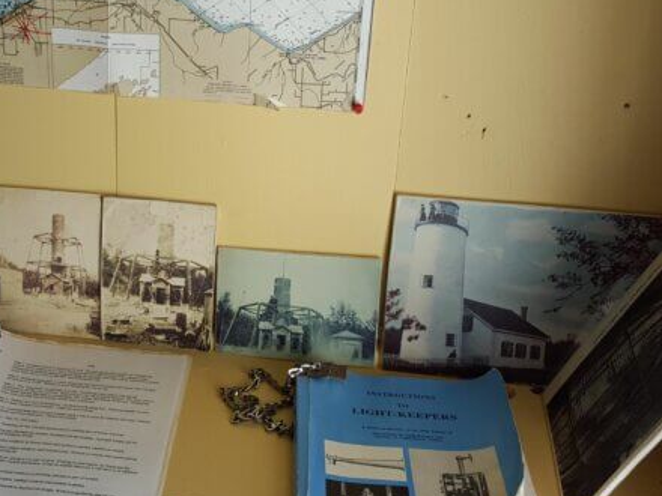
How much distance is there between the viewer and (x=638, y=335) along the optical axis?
1195mm

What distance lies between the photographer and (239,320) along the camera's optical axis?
4.31ft

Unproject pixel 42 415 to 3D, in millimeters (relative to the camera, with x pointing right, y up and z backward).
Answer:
(-326, -191, -1186)

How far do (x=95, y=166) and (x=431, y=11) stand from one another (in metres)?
0.43

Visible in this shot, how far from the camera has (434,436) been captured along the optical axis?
120 centimetres

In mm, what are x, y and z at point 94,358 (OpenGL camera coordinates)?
(-289, -136, -1285)

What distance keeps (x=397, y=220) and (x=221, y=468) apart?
35 cm

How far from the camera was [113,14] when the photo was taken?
3.79 feet

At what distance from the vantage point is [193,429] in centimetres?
121

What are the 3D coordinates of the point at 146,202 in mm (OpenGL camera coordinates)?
(-219, 54, -1250)

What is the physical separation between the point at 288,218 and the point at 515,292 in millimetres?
276

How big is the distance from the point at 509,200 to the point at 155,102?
0.42 metres

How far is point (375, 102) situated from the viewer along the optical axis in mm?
1194

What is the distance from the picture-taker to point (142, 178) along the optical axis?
1246 millimetres

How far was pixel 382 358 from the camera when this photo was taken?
133 centimetres

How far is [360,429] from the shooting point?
1202 millimetres

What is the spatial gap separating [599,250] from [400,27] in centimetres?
34

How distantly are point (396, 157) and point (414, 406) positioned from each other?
284 millimetres
